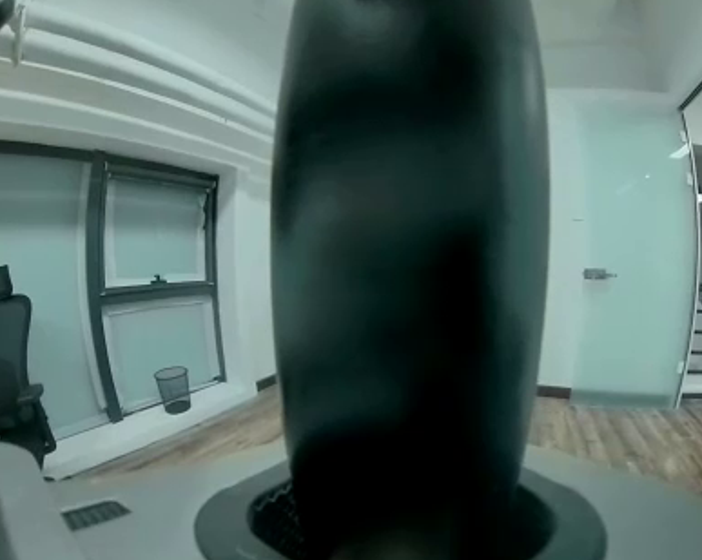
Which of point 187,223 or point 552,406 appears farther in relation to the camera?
point 187,223

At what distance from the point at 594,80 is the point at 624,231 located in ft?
4.144

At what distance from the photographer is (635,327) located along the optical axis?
130.3 cm

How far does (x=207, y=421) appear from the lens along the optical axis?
1.762m

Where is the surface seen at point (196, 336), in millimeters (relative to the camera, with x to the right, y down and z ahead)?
(-1280, 445, 2142)

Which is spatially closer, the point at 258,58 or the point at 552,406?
the point at 552,406

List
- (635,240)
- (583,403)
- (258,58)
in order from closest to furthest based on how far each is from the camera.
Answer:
(635,240)
(583,403)
(258,58)

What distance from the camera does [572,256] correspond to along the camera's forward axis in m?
1.589

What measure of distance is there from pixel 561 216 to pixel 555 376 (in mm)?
1250

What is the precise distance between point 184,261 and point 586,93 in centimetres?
341.8

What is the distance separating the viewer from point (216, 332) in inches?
87.82

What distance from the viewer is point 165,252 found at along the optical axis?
1.930 m

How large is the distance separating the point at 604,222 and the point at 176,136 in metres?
3.033

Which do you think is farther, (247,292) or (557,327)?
(247,292)

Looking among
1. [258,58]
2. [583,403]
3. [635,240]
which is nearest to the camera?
[635,240]

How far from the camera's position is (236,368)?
2.165 metres

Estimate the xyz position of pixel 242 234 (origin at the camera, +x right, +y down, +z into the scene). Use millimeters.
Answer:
(-844, -351, 2091)

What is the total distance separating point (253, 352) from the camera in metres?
2.213

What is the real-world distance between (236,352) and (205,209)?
1.180 metres

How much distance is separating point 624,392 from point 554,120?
2208 mm

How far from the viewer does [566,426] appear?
1.312 metres

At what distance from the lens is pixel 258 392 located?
7.423 ft

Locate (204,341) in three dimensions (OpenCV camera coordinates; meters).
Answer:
(-1.249, 0.501, 2.197)
